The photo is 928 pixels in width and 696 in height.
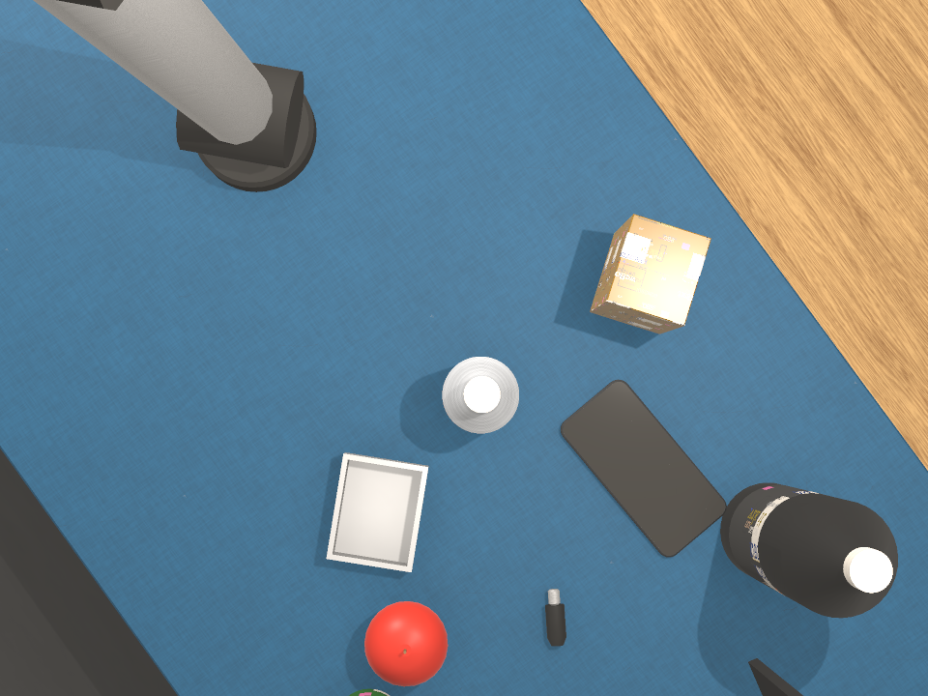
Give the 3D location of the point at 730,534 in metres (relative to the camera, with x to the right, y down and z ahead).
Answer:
(0.234, 0.163, 1.240)

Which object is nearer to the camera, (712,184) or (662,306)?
(662,306)

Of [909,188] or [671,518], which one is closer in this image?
[671,518]

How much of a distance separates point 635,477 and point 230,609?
1.264ft

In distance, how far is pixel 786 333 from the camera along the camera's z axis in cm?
129.4

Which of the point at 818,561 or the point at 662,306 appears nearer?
the point at 818,561

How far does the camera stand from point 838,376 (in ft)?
4.242

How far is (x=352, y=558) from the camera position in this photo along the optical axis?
4.111 ft

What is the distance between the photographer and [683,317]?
115.7 cm

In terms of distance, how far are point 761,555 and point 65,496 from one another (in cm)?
61.8

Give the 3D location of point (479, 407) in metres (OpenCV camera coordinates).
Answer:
(0.013, 0.048, 1.149)

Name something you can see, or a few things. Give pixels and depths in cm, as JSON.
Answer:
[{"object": "box", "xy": [651, 275], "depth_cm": 115.8}, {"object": "phone", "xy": [643, 468], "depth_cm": 127.9}]

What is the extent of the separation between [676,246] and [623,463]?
0.225 meters

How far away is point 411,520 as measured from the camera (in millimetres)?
1280

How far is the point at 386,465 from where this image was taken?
1.257m

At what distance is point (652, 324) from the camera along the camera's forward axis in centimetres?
122.3

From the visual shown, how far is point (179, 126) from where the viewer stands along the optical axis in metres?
1.161

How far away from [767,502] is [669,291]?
19.3 cm
